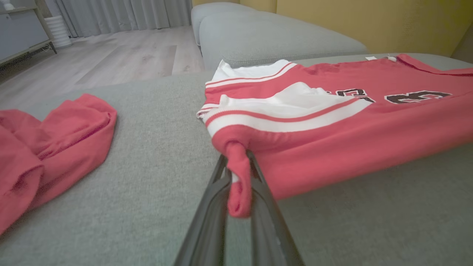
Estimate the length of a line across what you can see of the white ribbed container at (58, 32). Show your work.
Actual size: about 34.4 cm
Edges: (53, 17), (63, 46)
Apparent size = sqrt((63 - 53)^2 + (46 - 17)^2) = 31 px
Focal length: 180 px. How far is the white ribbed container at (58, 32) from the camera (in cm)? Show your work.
Depth = focal length * actual size / apparent size = 180 * 34.4 / 31 = 199.7 cm
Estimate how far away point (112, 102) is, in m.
0.272
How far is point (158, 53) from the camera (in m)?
1.807
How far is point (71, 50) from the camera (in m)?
2.130
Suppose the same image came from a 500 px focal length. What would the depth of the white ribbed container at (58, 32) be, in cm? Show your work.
Depth = focal length * actual size / apparent size = 500 * 34.4 / 31 = 554.8 cm
